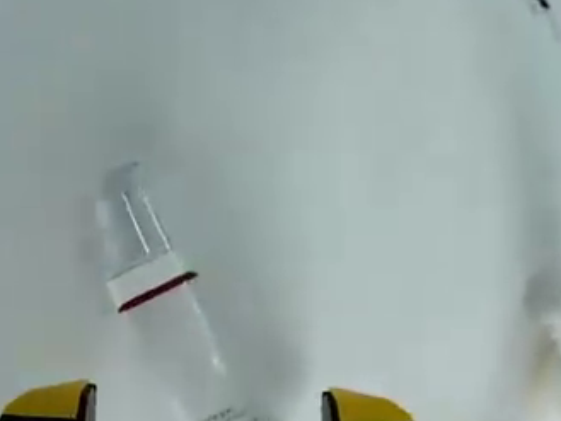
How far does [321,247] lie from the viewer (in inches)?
5.69

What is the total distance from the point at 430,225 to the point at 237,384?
11.0cm

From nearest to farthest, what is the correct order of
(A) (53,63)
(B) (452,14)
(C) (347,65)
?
(A) (53,63), (C) (347,65), (B) (452,14)

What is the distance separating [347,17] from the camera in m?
0.173

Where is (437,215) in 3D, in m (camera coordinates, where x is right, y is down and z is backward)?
(0.076, 0.002, -0.163)

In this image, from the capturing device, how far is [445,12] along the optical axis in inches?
7.83

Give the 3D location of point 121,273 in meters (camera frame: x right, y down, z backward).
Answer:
(-0.058, 0.023, -0.123)

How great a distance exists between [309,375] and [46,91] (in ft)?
0.539

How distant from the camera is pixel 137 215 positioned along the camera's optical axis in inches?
5.04

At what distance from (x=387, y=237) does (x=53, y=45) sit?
6.91 inches

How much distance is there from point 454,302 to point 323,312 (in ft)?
0.234

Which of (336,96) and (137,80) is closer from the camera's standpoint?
(137,80)

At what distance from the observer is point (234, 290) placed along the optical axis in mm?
133

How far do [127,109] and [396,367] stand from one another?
0.525 ft

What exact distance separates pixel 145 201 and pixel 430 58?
0.562 feet

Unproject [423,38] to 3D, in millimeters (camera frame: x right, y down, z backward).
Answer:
(89, -100, -185)

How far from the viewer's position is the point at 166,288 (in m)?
0.126

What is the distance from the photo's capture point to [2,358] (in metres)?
0.103

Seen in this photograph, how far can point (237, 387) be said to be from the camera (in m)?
0.126

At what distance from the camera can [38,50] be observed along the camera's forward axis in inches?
5.05

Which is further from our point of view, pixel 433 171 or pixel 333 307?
pixel 433 171

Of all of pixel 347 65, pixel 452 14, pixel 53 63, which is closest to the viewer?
pixel 53 63
